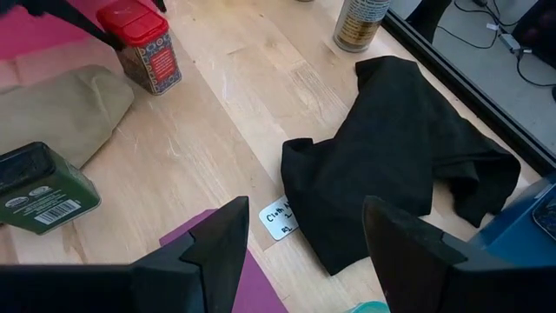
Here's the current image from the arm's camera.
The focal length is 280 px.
Which direction, right or left, would you tug the khaki cloth at (60, 109) to get it nearer the middle of the image?
right
If a marble started at the black cloth at (392, 156) and rolled straight toward the left edge of the photo, would it cross the photo's centre line?
yes
